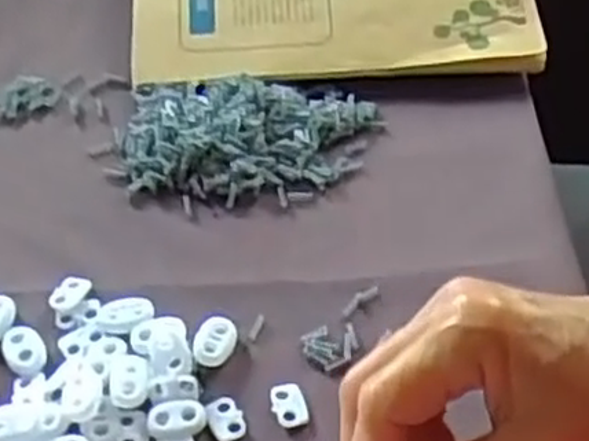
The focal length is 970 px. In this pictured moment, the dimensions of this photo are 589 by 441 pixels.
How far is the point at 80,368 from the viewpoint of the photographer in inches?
15.28

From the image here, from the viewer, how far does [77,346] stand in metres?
0.403

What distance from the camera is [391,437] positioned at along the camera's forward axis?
0.292 m

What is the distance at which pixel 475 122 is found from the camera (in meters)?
0.488

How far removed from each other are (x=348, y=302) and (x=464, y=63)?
158mm

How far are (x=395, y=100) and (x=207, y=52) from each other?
3.90 inches

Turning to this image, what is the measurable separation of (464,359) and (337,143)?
206 millimetres

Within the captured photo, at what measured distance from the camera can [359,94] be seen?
0.492m

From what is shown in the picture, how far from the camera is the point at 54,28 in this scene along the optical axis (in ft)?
1.741

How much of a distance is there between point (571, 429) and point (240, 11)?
317 mm

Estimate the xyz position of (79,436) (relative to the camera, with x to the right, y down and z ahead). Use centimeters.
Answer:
(-8.0, 8.2, 37.0)

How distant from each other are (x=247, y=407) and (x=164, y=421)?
0.032 meters

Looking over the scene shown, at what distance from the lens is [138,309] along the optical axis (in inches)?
16.13

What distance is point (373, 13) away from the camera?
513 mm

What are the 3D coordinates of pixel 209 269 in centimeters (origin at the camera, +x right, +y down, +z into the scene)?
(-3.6, 2.2, 42.8)

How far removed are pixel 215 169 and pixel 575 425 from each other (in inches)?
9.09

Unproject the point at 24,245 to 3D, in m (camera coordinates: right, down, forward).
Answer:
(-0.118, 0.012, 0.443)

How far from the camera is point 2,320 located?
0.410m
